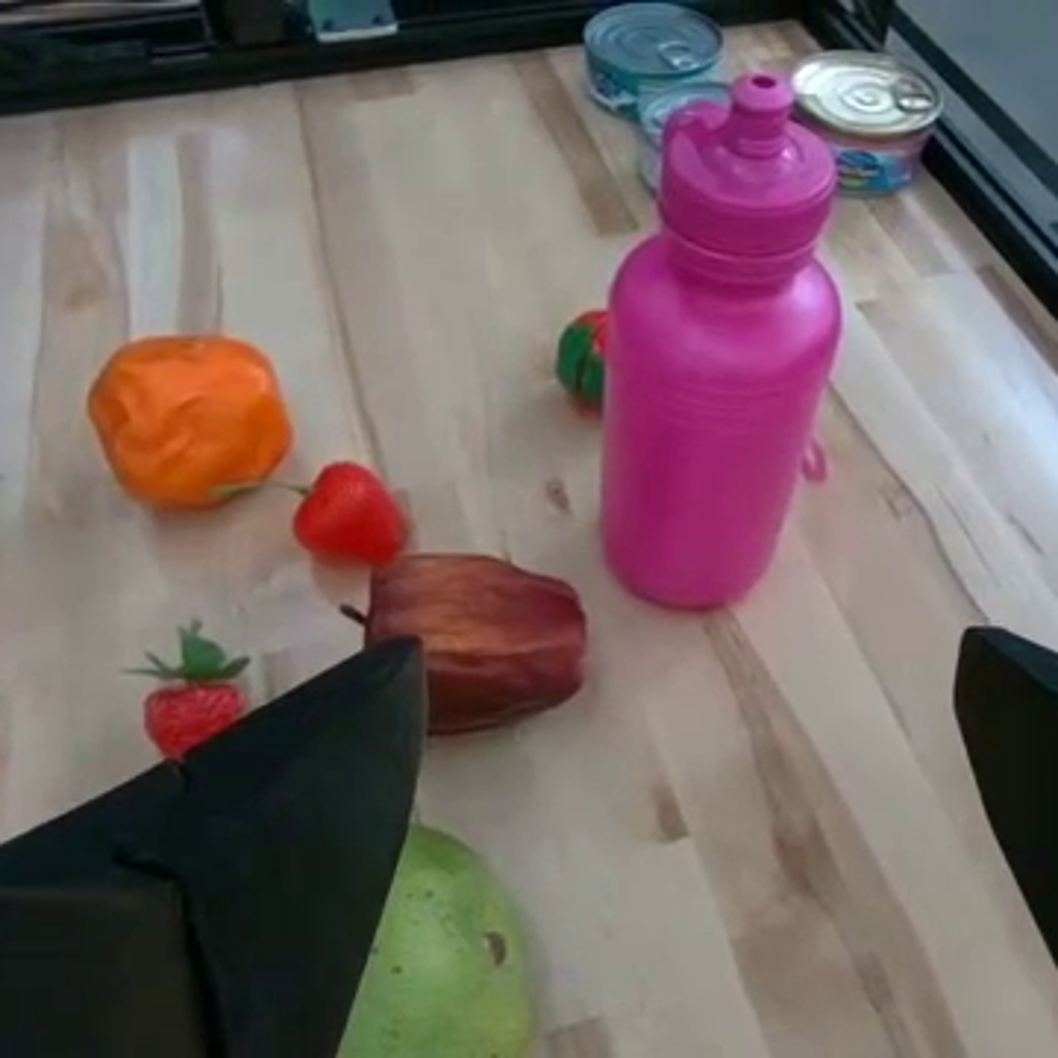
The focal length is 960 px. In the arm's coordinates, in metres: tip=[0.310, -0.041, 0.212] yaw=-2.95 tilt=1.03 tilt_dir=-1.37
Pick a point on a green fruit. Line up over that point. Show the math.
Green fruit: pixel (442, 1000)
Where the gripper would land: (667, 1055)
Offset right in the picture ≈ -0.057 m
Offset up in the picture ≈ 0.001 m
Picture right, in the arm's axes = (cos(yaw), sin(yaw)) = (cos(-2.95), sin(-2.95)) = (-0.982, -0.190)
Picture up, in the arm's axes = (-sin(yaw), cos(yaw)) = (0.190, -0.982)
Move = offset right × picture right + offset up × picture up = -0.057 × (-0.982, -0.190) + 0.001 × (0.190, -0.982) = (0.056, 0.010) m
Goal = tip + move = (0.310, -0.041) + (0.056, 0.010) = (0.366, -0.031) m
Length of the move = √(0.056² + 0.010²) = 0.057 m
Lined up to begin with (within 0.02 m)? 0.057 ≥ 0.02, so no
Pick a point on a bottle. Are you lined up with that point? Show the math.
Bottle: pixel (724, 295)
Where the gripper would land: (667, 1055)
Offset right in the picture ≈ 0.015 m
Offset up in the picture ≈ 0.162 m
Picture right, in the arm's axes = (cos(yaw), sin(yaw)) = (cos(-2.95), sin(-2.95)) = (-0.982, -0.190)
Picture up, in the arm's axes = (-sin(yaw), cos(yaw)) = (0.190, -0.982)
Move = offset right × picture right + offset up × picture up = 0.015 × (-0.982, -0.190) + 0.162 × (0.190, -0.982) = (0.016, -0.162) m
Goal = tip + move = (0.310, -0.041) + (0.016, -0.162) = (0.326, -0.203) m
Length of the move = √(0.016² + (-0.162)²) = 0.163 m
Lined up (within 0.02 m)? 0.163 ≥ 0.02, so no
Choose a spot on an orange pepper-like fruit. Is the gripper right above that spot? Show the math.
Orange pepper-like fruit: pixel (189, 412)
Where the gripper would land: (667, 1055)
Offset right in the picture ≈ -0.177 m
Offset up in the picture ≈ 0.201 m
Picture right, in the arm's axes = (cos(yaw), sin(yaw)) = (cos(-2.95), sin(-2.95)) = (-0.982, -0.190)
Picture up, in the arm's axes = (-sin(yaw), cos(yaw)) = (0.190, -0.982)
Move = offset right × picture right + offset up × picture up = -0.177 × (-0.982, -0.190) + 0.201 × (0.190, -0.982) = (0.212, -0.164) m
Goal = tip + move = (0.310, -0.041) + (0.212, -0.164) = (0.522, -0.205) m
Length of the move = √(0.212² + (-0.164)²) = 0.268 m
Lined up (within 0.02 m)? 0.268 ≥ 0.02, so no
